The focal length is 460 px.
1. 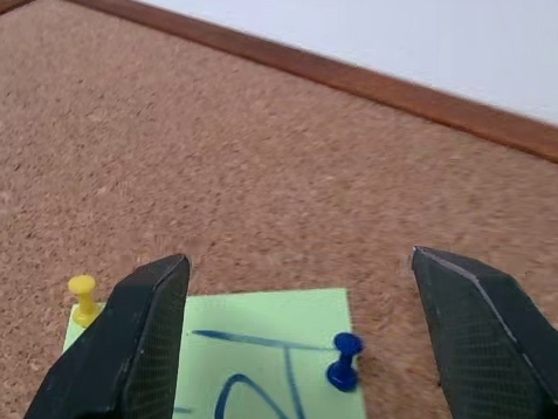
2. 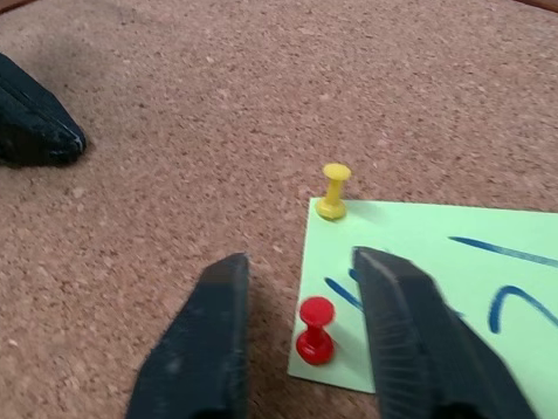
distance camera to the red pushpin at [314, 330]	91 millimetres.
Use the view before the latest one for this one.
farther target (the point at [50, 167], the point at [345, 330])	The point at [50, 167].
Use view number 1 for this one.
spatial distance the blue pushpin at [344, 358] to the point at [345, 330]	14 millimetres.
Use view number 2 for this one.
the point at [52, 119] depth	140 millimetres.
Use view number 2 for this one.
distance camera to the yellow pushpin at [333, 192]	117 millimetres.
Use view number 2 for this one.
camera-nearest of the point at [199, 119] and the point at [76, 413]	The point at [76, 413].
